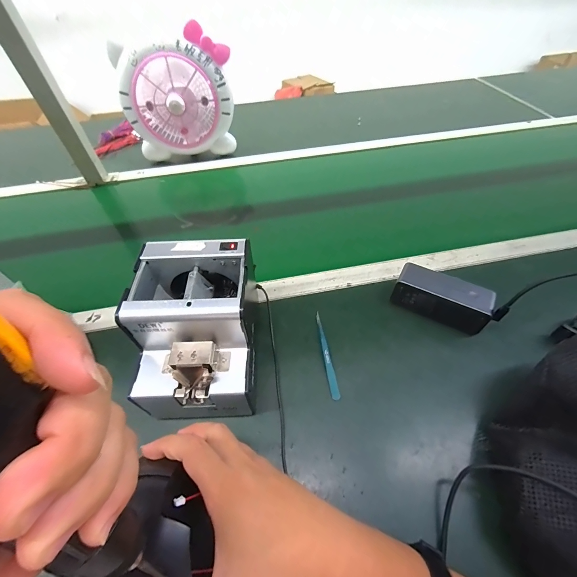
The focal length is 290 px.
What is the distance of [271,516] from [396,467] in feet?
0.628

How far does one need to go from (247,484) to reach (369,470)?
17.7 cm

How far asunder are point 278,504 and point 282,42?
8.152 ft

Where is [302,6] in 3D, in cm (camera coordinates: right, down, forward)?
(8.3, -172.2, 178.7)

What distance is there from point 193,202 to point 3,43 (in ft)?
1.502

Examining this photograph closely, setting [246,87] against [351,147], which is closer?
[351,147]

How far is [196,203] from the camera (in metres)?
0.884

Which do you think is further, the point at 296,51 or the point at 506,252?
the point at 296,51

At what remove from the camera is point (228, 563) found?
0.653ft

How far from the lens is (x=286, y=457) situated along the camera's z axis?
0.338 metres

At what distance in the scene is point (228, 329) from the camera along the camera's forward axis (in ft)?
1.128

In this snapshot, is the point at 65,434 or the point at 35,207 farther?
the point at 35,207

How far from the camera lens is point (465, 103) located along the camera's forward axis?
1.136 meters

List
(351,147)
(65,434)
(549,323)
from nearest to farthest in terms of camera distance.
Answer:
(65,434) < (549,323) < (351,147)

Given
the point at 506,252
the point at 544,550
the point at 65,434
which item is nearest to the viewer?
the point at 65,434

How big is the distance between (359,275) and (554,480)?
0.333 meters

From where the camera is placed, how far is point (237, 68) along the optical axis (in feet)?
6.781

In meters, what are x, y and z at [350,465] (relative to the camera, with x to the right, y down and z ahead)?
(0.071, 0.203, 0.337)

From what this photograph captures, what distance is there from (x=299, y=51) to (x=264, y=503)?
8.136 feet

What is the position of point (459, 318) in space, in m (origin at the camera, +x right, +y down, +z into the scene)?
(0.246, 0.043, 0.420)

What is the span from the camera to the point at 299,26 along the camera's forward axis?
1.872 meters

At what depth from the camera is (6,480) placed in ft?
0.282

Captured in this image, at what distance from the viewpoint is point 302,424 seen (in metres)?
0.362
